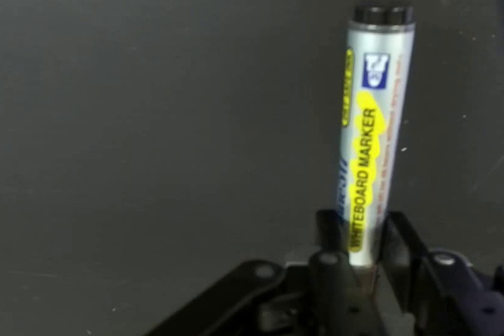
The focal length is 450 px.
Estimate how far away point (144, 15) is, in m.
0.186
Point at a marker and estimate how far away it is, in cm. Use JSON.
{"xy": [382, 23], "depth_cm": 12.0}
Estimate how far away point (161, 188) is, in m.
0.229
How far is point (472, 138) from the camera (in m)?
0.198
